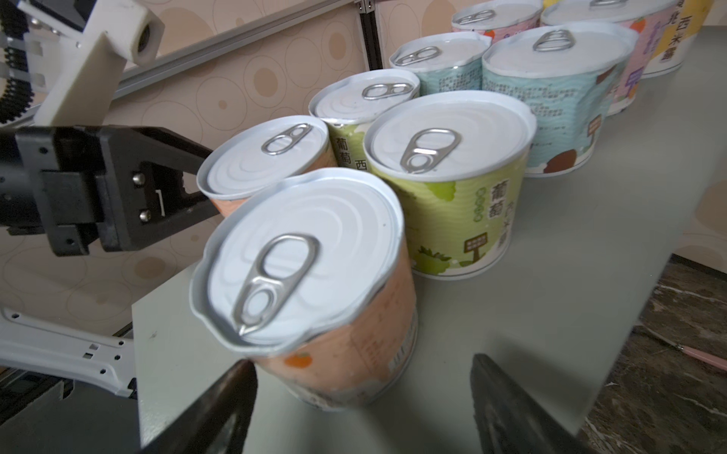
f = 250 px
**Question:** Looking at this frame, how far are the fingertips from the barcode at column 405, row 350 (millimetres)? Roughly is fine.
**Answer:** 21mm

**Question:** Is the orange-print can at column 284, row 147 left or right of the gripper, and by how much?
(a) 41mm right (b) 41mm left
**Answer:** b

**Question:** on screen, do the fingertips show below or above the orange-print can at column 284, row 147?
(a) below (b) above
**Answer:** a

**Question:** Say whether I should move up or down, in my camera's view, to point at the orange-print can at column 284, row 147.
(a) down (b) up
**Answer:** b

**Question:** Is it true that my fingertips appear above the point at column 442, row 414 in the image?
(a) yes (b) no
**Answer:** a

